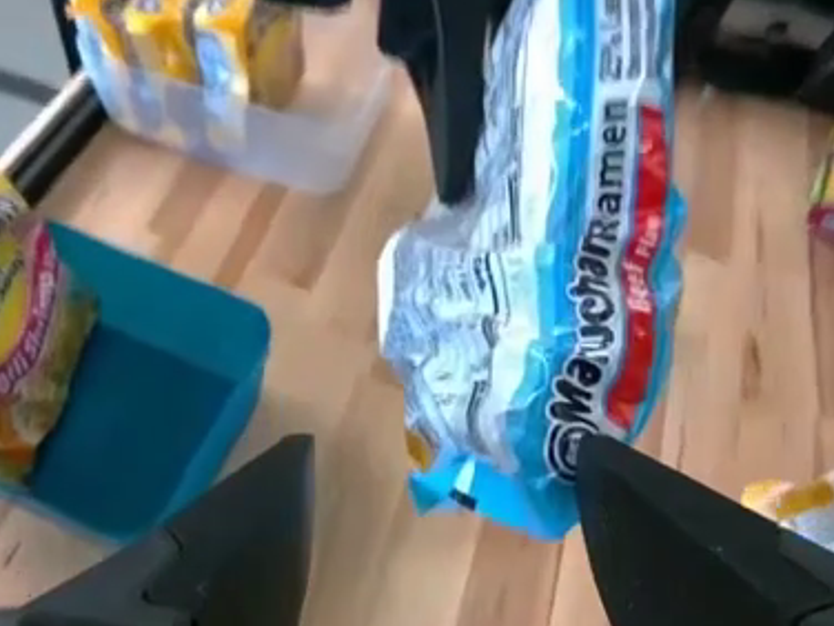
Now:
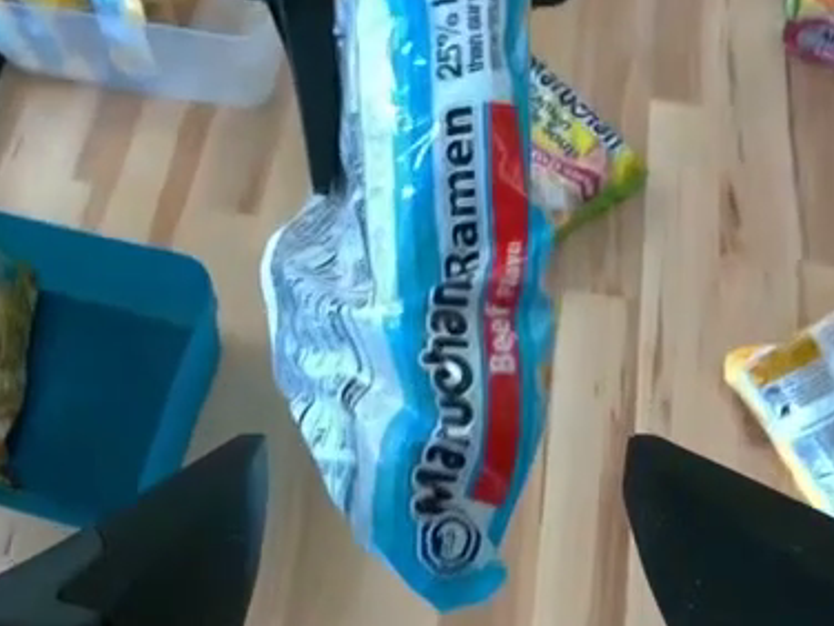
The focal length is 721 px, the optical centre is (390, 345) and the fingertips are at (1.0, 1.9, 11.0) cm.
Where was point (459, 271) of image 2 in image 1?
[601, 233]
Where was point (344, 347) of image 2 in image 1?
[483, 292]
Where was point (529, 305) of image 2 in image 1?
[661, 267]
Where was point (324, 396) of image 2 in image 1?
[462, 332]
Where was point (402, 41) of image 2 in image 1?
[570, 53]
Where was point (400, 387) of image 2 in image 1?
[539, 317]
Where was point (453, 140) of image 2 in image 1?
[609, 126]
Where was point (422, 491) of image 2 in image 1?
[560, 398]
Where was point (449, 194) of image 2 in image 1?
[600, 168]
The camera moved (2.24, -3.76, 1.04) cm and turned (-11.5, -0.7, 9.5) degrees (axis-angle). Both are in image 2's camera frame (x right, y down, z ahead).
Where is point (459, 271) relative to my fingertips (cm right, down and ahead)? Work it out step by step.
In image 1: (601, 233)
Lens distortion: small
Without the rotation = (601, 233) rotated by (11.5, 0.7, -9.5) degrees = (588, 41)
Parallax in y = 41 - 271 = -230 px
Pixels from centre = 41 - 345 = -304 px
Depth = (focal length · move down - pixels from centre · move ahead) / parallax = (721 · (-3.76) - (-304) · 1.04) / (-230) = (-2710.96 - (-316.16)) / (-230) = -2394.8 / (-230) = 10.4 cm
Right of the camera = (x - centre x) · depth / focal length = (459 - 390) · 10.4 / 721 = 1.0 cm
Down from the camera = (y - centre y) · depth / focal length = (271 - 345) · 10.4 / 721 = -1.1 cm
Offset = (right, down, depth) - fingertips = (1.0, -1.1, 10.4) - (1.0, 1.9, 11.0) = (0.0, -3.0, -0.6) cm
If I closed now, would that point be between the fingertips? no
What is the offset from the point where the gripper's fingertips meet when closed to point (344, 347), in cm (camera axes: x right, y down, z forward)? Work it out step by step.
In image 1: (483, 292)
Lens distortion: small
Without the rotation = (483, 292) rotated by (11.5, 0.7, -9.5) degrees = (473, 126)
Parallax in y = 126 - 347 = -221 px
Pixels from centre = 126 - 345 = -219 px
Depth = (focal length · move down - pixels from centre · move ahead) / parallax = (721 · (-3.76) - (-219) · 1.04) / (-221) = (-2710.96 - (-227.76)) / (-221) = -2483.2 / (-221) = 11.2 cm
Right of the camera = (x - centre x) · depth / focal length = (344 - 390) · 11.2 / 721 = -0.7 cm
Down from the camera = (y - centre y) · depth / focal length = (347 - 345) · 11.2 / 721 = 0.0 cm
Offset = (right, down, depth) - fingertips = (-0.7, 0.0, 11.2) - (1.0, 1.9, 11.0) = (-1.7, -1.9, 0.2) cm
If I closed now, would that point be between the fingertips? maybe
